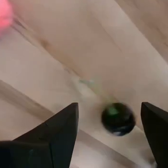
> Grasp planning: width of the small dark berry at (118, 118)? Tell me briefly.
I'd estimate 0.027m.
> Estimate how far from the lens the small dark berry at (118, 118) is. Tell me briefly.
0.116m.
